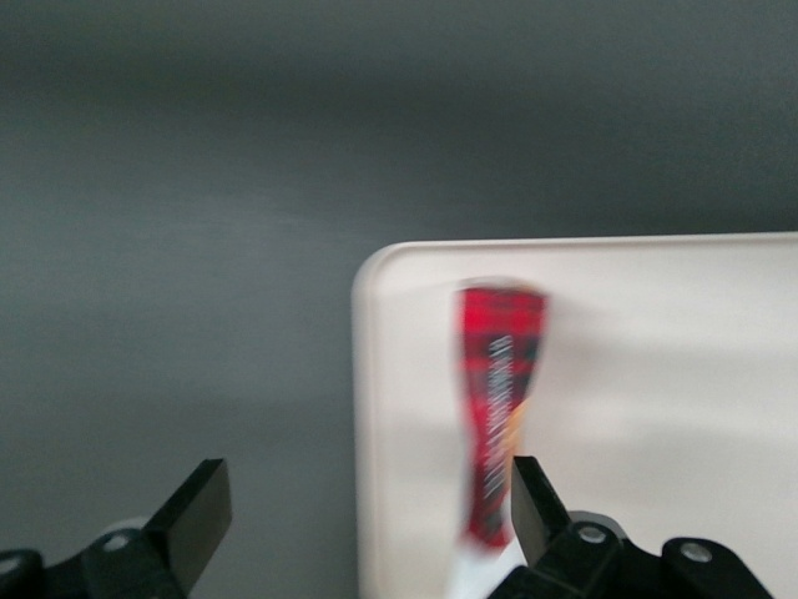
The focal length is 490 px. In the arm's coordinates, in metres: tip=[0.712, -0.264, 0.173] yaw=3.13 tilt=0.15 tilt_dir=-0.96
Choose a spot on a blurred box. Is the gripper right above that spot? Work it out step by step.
Blurred box: pixel (499, 413)
Where the gripper would land: (405, 373)
Error right in the picture ≈ 0.057 m
Error up in the picture ≈ -0.015 m
Picture right, in the arm's axes = (cos(yaw), sin(yaw)) = (cos(3.13), sin(3.13)) = (-1.000, 0.012)
Picture up, in the arm's axes = (-sin(yaw), cos(yaw)) = (-0.012, -1.000)
Move = error right × picture right + error up × picture up = 0.057 × (-1.000, 0.012) + (-0.015) × (-0.012, -1.000) = (-0.057, 0.016) m
New position = tip + move = (0.712, -0.264) + (-0.057, 0.016) = (0.655, -0.248) m
Length of the move = √((-0.057)² + 0.016²) = 0.059 m
Lined up (within 0.02 m)? 0.059 ≥ 0.02, so no
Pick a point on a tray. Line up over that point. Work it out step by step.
Tray: pixel (673, 325)
Where the gripper would land: (405, 373)
Error right in the picture ≈ 0.176 m
Error up in the picture ≈ 0.031 m
Picture right, in the arm's axes = (cos(yaw), sin(yaw)) = (cos(3.13), sin(3.13)) = (-1.000, 0.012)
Picture up, in the arm's axes = (-sin(yaw), cos(yaw)) = (-0.012, -1.000)
Move = error right × picture right + error up × picture up = 0.176 × (-1.000, 0.012) + 0.031 × (-0.012, -1.000) = (-0.176, -0.029) m
New position = tip + move = (0.712, -0.264) + (-0.176, -0.029) = (0.536, -0.293) m
Length of the move = √((-0.176)² + (-0.029)²) = 0.178 m
Already lined up (within 0.02 m)? 0.178 ≥ 0.02, so no
